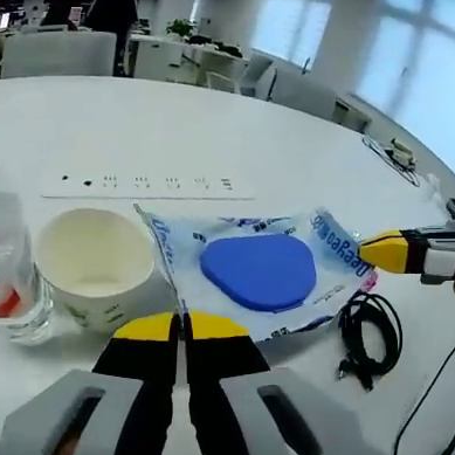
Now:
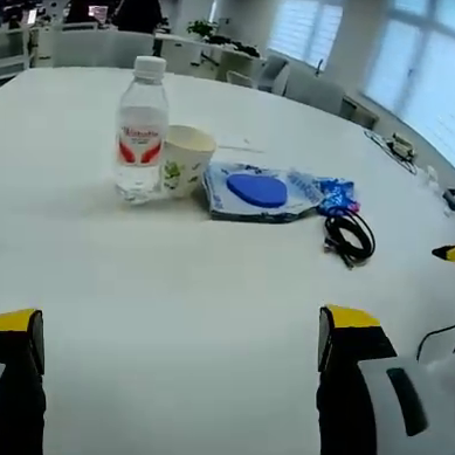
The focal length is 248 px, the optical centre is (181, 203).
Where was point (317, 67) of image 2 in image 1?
[303, 66]
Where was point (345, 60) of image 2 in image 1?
[333, 58]
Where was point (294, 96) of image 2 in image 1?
[280, 99]
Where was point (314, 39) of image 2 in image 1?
[300, 37]
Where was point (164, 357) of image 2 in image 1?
out of view
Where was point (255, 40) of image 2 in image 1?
[237, 39]
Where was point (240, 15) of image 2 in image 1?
[222, 14]
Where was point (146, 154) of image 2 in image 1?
[0, 308]
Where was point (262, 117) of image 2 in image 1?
[249, 135]
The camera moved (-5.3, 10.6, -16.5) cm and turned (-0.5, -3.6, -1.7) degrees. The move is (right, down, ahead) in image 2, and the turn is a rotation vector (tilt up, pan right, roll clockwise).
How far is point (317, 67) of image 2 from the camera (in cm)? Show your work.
Same point in image 1: (303, 66)
Lens distortion: too large to triangulate
Depth: about 257.8 cm
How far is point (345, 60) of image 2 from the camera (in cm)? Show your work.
Same point in image 1: (333, 58)
Lens distortion: too large to triangulate
Depth: about 211.9 cm
